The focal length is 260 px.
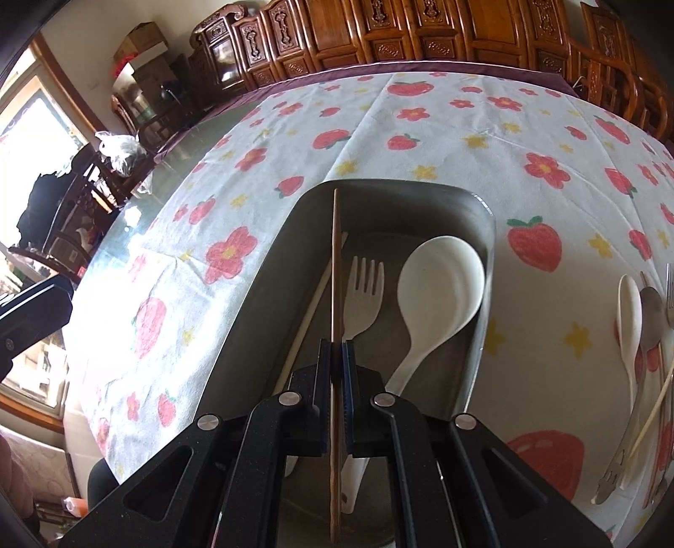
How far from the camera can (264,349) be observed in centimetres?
15.7

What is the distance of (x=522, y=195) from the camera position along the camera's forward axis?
176mm

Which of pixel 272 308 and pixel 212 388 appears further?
pixel 272 308

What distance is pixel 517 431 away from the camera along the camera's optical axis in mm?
105

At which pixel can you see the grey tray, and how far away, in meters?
(484, 210), 0.121 meters

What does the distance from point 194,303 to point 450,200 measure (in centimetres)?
24.1

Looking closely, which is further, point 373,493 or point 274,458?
point 373,493

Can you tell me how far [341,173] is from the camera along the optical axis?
0.841 ft

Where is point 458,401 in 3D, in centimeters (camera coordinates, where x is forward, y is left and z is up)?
(12.1, -6.8, -6.4)

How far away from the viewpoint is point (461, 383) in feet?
0.422

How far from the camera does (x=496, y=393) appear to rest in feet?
0.398

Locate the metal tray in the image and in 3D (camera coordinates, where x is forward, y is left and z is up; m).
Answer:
(484, 235), at (0.125, -0.082, 0.027)

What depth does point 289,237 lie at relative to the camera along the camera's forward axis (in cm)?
16.2

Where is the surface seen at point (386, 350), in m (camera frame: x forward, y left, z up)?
(0.153, -0.031, -0.040)

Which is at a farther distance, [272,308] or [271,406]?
[272,308]

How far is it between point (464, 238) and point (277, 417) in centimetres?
14.5

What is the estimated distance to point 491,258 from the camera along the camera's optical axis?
0.354 feet

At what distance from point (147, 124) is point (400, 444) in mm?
1835

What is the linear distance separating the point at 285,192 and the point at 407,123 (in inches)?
7.07
